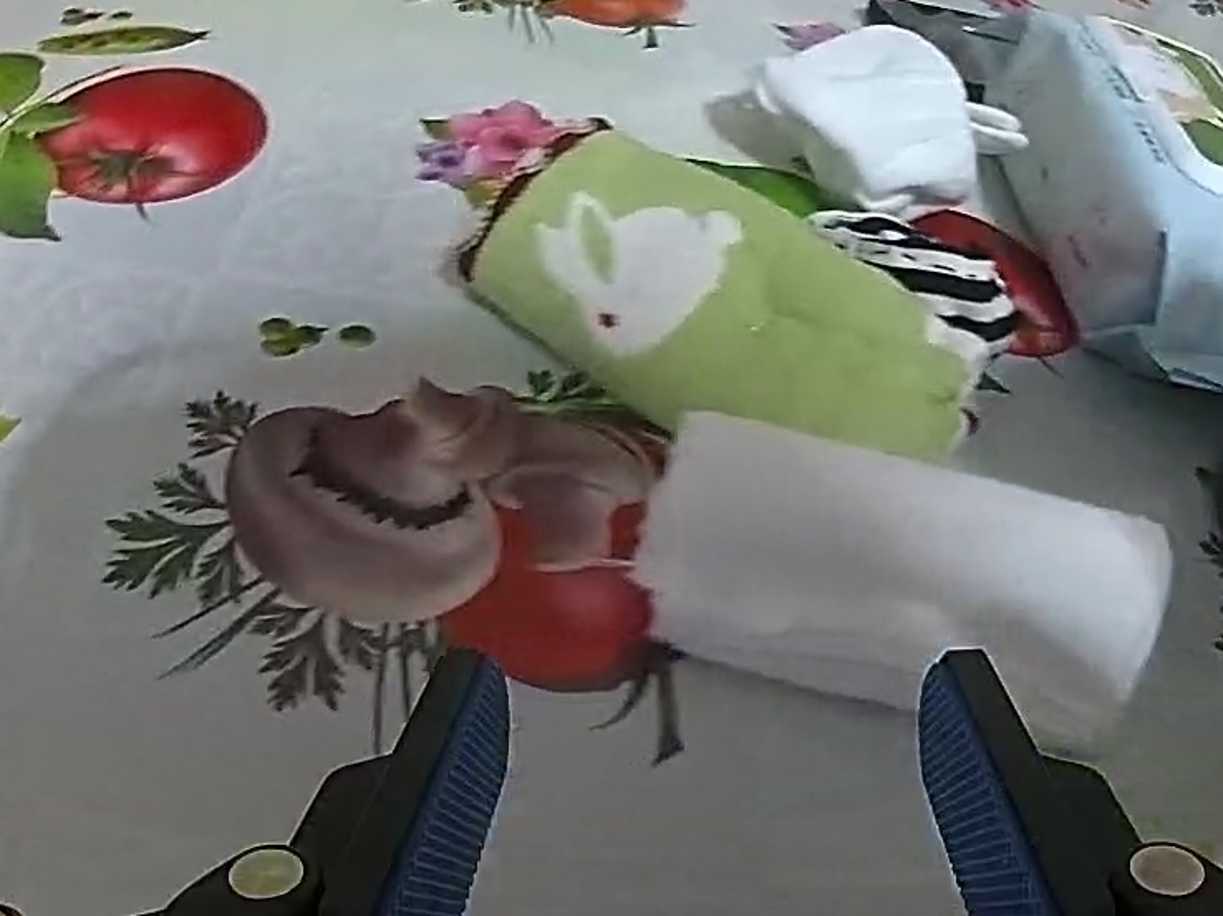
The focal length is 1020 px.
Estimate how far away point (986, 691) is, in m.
0.11
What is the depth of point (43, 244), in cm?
20.6
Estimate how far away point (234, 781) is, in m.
0.14
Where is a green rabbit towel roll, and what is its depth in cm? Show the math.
Position in the image: (642, 265)
Endpoints: (508, 189), (946, 451)
Apparent size = sqrt((946 - 508)^2 + (451 - 189)^2) = 510 px
Actual size ≈ 10.8 cm
Depth = focal length * actual size / apparent size = 1020 * 10.8 / 510 = 21.6 cm
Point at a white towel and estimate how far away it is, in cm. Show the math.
Position in the image: (789, 557)
Endpoints: (870, 700), (929, 463)
Apparent size = sqrt((929 - 870)^2 + (700 - 463)^2) = 244 px
Actual size ≈ 4.6 cm
Depth = focal length * actual size / apparent size = 1020 * 4.6 / 244 = 19.2 cm
